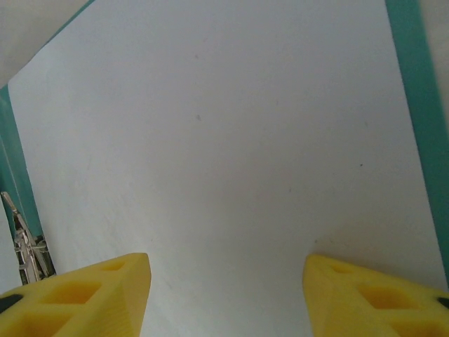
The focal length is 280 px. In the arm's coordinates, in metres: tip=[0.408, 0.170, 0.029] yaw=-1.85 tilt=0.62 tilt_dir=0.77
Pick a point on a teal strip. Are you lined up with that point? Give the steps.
Teal strip: at (404, 12)
Spot straight below the gripper: (244, 252)
Error right in the image ≈ 0.044 m
Error up in the image ≈ 0.076 m
Image right, in the arm's axes = (cos(yaw), sin(yaw)) = (cos(-1.85), sin(-1.85)) = (-0.276, -0.961)
Image up, in the arm's axes = (-sin(yaw), cos(yaw)) = (0.961, -0.276)
Move = error right * image right + error up * image up = 0.044 * (-0.276, -0.961) + 0.076 * (0.961, -0.276) = (0.061, -0.063) m
Target = tip + move = (0.408, 0.170) + (0.061, -0.063) = (0.469, 0.107) m
Length of the move = sqrt(0.061^2 + (-0.063)^2) = 0.088 m
Lined up (within 0.02 m)? 0.088 >= 0.02, so no
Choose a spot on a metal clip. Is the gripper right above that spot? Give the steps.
Metal clip: at (36, 267)
Spot straight below the gripper: (244, 252)
Error right in the image ≈ -0.136 m
Error up in the image ≈ -0.041 m
Image right, in the arm's axes = (cos(yaw), sin(yaw)) = (cos(-1.85), sin(-1.85)) = (-0.276, -0.961)
Image up, in the arm's axes = (-sin(yaw), cos(yaw)) = (0.961, -0.276)
Move = error right * image right + error up * image up = -0.136 * (-0.276, -0.961) + (-0.041) * (0.961, -0.276) = (-0.002, 0.142) m
Target = tip + move = (0.408, 0.170) + (-0.002, 0.142) = (0.406, 0.312) m
Length of the move = sqrt((-0.002)^2 + 0.142^2) = 0.142 m
Lined up (within 0.02 m)? 0.142 >= 0.02, so no
